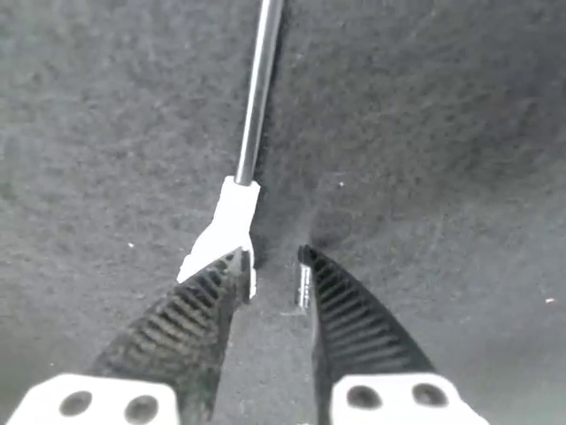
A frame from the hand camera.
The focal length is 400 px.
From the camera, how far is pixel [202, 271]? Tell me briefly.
The depth is 110 mm.

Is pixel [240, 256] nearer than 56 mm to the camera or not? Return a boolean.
False

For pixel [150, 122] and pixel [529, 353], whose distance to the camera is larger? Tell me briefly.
Pixel [529, 353], by depth.

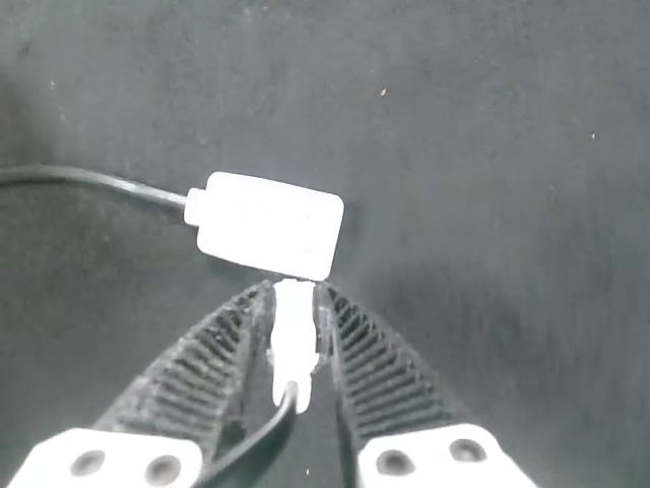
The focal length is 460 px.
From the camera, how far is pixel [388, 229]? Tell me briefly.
The depth is 182 mm.

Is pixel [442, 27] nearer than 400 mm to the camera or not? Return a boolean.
True

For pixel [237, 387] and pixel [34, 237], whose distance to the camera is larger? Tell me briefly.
Pixel [34, 237], by depth.

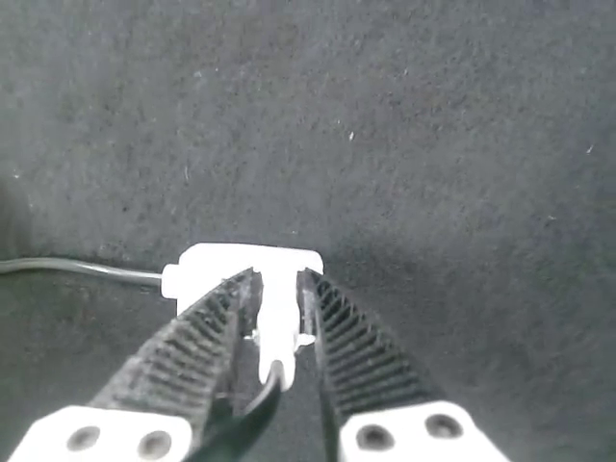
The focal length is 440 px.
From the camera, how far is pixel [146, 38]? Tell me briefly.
The depth is 153 mm.

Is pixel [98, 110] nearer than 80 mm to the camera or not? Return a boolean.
False

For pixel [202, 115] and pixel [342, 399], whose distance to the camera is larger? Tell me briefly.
Pixel [202, 115], by depth.

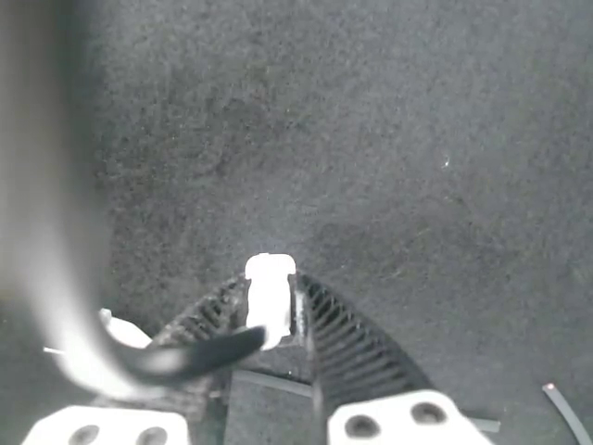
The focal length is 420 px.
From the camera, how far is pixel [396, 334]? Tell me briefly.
The depth is 170 mm.

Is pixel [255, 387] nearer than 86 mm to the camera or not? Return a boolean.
False

